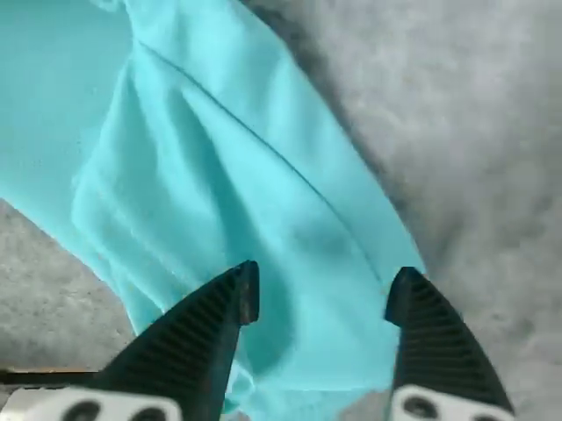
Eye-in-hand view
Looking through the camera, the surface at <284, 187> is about 13.5 centimeters away.
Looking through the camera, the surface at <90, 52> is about 12.7 centimeters away.
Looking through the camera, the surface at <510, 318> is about 17.2 centimeters away.
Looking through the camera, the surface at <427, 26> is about 11.7 centimeters away.
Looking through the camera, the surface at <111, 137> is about 13.9 centimeters away.
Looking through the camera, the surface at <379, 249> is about 14.5 centimeters away.
